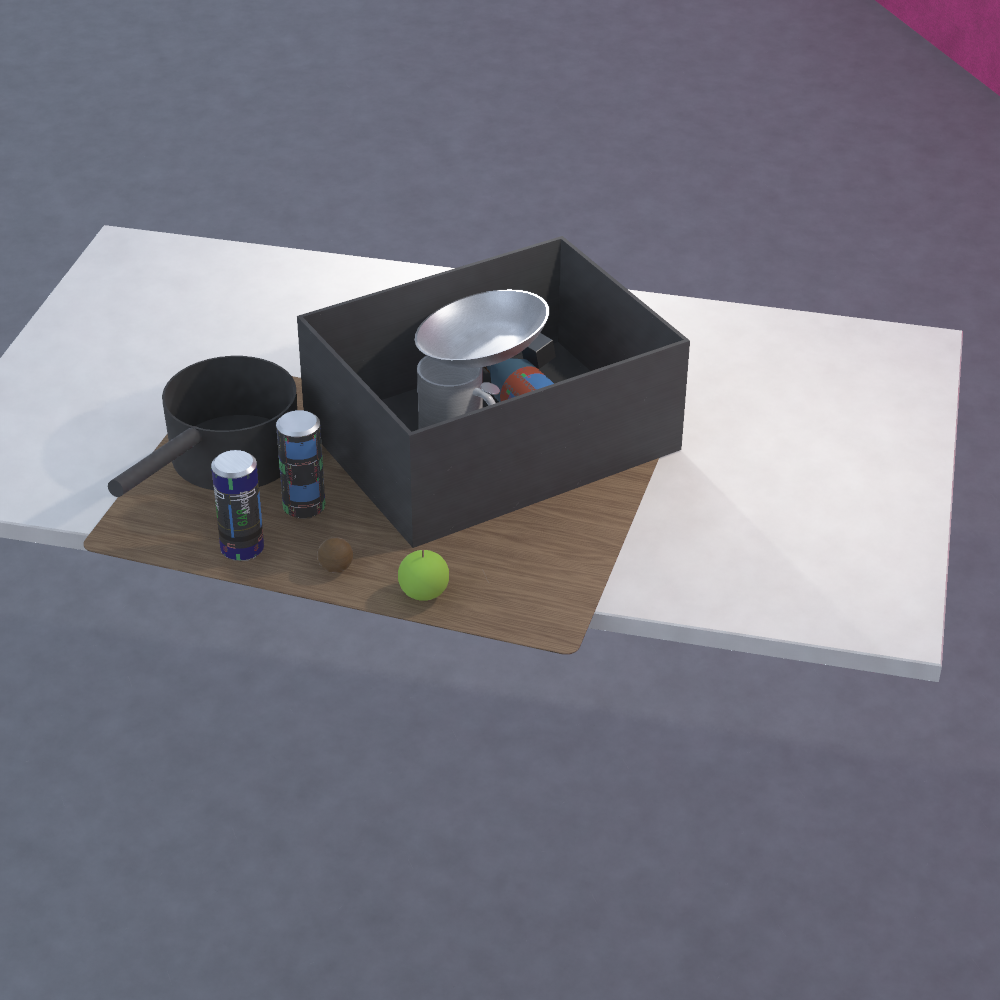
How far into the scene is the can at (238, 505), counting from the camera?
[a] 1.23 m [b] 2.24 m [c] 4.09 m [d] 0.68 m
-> [b]
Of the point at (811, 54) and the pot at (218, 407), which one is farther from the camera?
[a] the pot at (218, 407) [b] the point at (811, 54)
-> [b]
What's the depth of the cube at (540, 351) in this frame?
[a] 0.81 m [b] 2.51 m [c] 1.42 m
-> [b]
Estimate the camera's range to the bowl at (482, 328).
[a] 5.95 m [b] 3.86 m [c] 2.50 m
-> [c]
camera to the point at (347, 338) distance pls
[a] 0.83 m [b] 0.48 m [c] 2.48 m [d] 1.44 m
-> [c]
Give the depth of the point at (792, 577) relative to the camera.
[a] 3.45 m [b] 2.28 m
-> [b]
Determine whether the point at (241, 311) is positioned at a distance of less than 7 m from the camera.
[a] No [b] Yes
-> [b]
